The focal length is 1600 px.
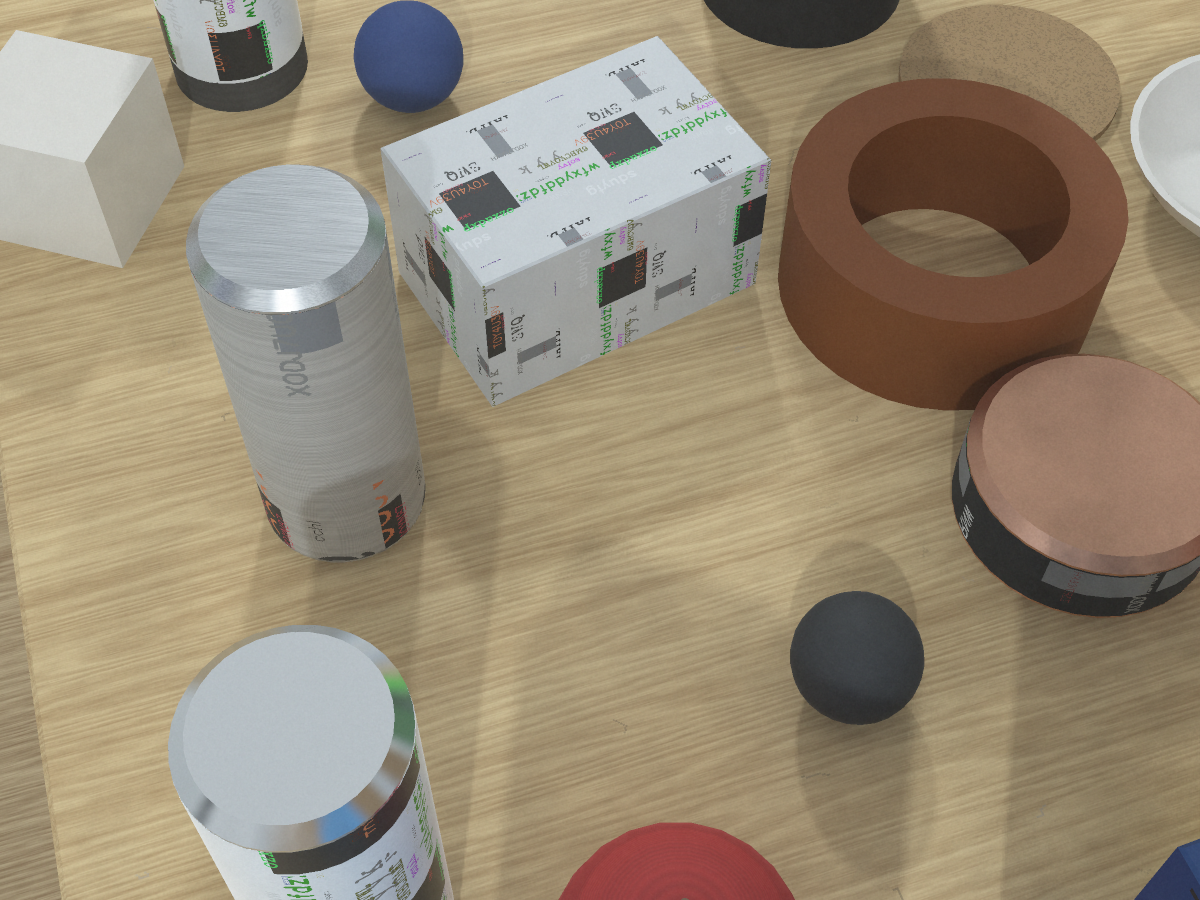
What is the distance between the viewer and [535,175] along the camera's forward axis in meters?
0.53

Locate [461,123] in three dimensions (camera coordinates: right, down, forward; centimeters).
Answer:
(-4.7, -11.1, 54.3)

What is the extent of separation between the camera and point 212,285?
1.360 feet

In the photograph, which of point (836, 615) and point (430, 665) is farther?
point (430, 665)

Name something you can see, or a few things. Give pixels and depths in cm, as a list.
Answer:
- box [576, 216]: 51.9 cm

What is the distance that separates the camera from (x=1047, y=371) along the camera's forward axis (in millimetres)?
521

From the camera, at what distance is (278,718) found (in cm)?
34.2

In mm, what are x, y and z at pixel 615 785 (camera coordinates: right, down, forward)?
(5, 100, 476)

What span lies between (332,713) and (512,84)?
369mm

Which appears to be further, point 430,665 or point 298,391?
point 430,665

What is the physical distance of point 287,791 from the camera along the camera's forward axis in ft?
1.09

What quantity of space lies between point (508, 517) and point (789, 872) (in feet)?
0.49

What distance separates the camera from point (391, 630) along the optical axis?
50.5 cm

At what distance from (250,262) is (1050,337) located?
26.9 centimetres

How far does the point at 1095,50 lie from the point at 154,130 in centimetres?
37.7

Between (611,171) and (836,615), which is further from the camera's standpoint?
(611,171)

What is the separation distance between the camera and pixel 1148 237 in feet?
1.98

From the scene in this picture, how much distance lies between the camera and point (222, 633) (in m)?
0.51
